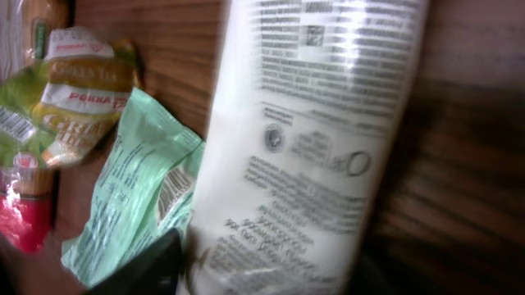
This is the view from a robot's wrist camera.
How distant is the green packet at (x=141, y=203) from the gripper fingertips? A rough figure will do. 7 cm.
